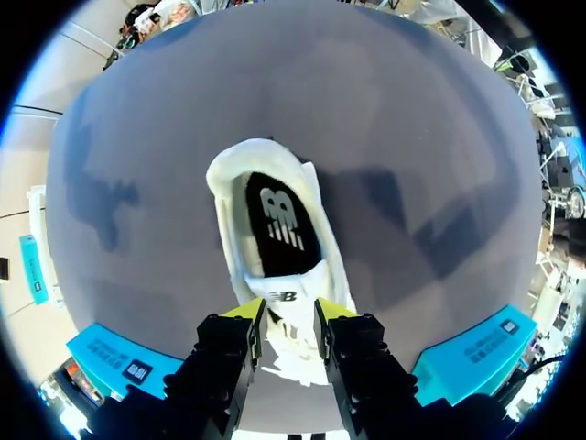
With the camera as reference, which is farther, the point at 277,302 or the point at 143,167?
the point at 143,167

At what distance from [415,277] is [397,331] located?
0.092 meters

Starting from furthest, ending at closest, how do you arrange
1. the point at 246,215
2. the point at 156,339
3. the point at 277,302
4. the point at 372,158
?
the point at 156,339 > the point at 372,158 > the point at 246,215 > the point at 277,302

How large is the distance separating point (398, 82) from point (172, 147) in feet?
1.043

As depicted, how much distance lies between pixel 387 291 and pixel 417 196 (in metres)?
0.128

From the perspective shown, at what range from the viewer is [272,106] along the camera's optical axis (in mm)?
195

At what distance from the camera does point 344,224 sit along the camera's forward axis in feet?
0.693

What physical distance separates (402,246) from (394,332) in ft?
0.454

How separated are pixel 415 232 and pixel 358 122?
0.500 feet

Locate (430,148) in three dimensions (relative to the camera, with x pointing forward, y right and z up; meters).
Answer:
(0.195, 0.186, 0.101)

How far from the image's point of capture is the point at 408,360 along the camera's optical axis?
24.1 centimetres

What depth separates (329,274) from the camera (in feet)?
0.404

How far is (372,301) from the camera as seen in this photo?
0.223 metres

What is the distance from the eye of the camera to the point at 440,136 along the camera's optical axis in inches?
7.52

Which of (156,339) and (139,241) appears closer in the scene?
(139,241)

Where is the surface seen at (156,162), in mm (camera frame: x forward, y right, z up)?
(206, -183, 84)

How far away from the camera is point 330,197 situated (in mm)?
208

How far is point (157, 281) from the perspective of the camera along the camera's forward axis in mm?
228

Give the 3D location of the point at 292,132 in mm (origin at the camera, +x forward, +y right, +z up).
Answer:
(199, 1, 103)

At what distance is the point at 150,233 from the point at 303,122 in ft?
0.809

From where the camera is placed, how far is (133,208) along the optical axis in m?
0.215

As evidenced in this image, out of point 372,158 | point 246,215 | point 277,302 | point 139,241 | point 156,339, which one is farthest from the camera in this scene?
point 156,339
